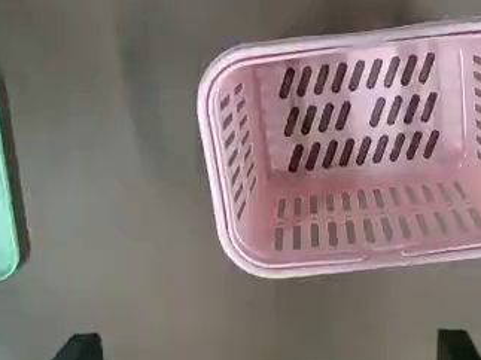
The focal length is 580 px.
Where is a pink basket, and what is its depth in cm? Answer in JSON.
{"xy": [376, 149], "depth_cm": 62.1}
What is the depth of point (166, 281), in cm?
66.8
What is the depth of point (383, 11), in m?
0.584
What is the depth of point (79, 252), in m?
0.661
